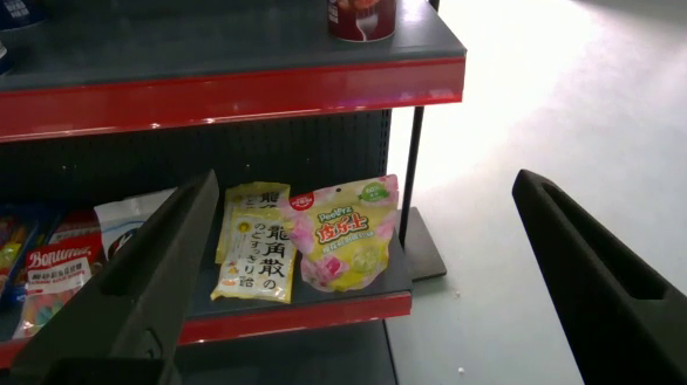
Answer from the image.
> how far away is the spot at pixel (417,219) from the spot at pixel (92,110)
A) 55.7 cm B) 115.9 cm
B)
> From where the camera is, is the spot at pixel (39,13) the more distant one compared to the spot at pixel (565,254)?
A) Yes B) No
A)
> How far does the spot at pixel (169,105) lie from the point of view of this shot?
A) 127.3 cm B) 16.7 cm C) 64.7 cm D) 32.9 cm
D)
> what is distance of the spot at pixel (92,110) to the camera
A) 32.3 cm B) 20.9 cm C) 13.5 cm
A)
> Is the spot at pixel (403,40) at less than 28 cm from the camera?
A) No B) Yes
A)
> Find the distance between the spot at pixel (417,219) and the camera.
A) 647.4 cm B) 297.4 cm C) 136.6 cm
C)
> Give me the direct distance from the spot at pixel (169,105) to the spot at pixel (565,254).
A) 137.1 cm B) 32.2 cm C) 66.4 cm
B)
> Give me the depth of the spot at pixel (20,29).
A) 41.0 cm B) 27.7 cm
A)
